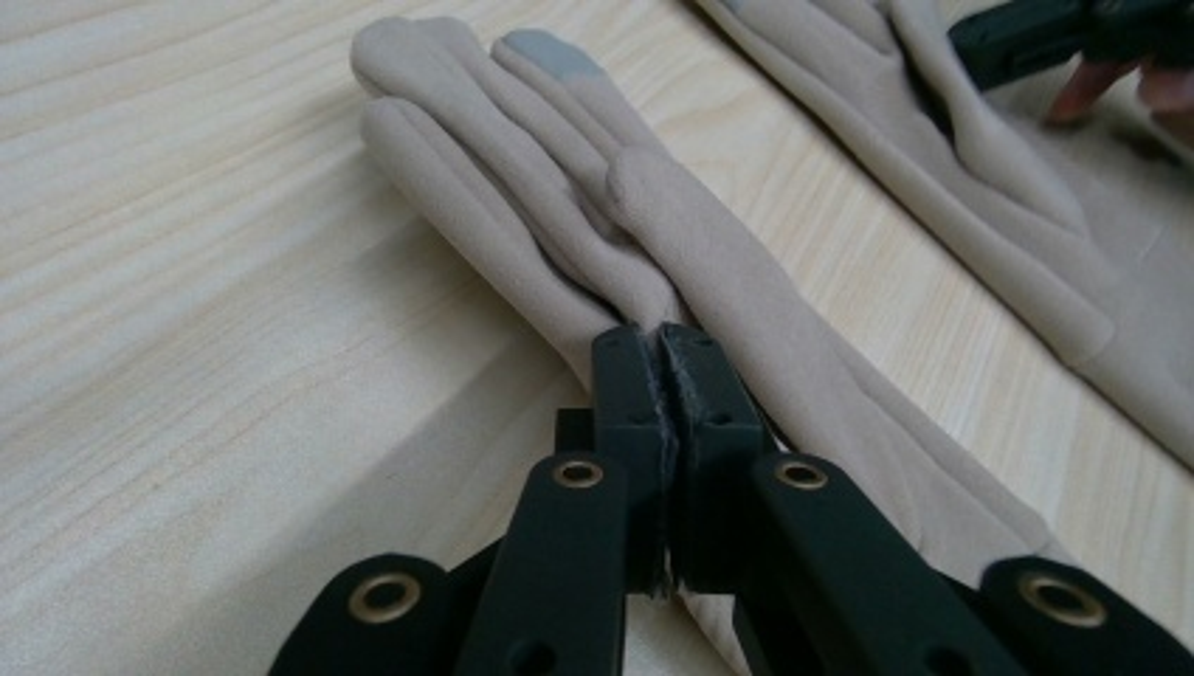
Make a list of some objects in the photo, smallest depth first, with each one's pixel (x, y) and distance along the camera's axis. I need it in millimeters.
beige fabric glove: [528, 159]; 139 mm
beige fabric glove: [1085, 232]; 213 mm

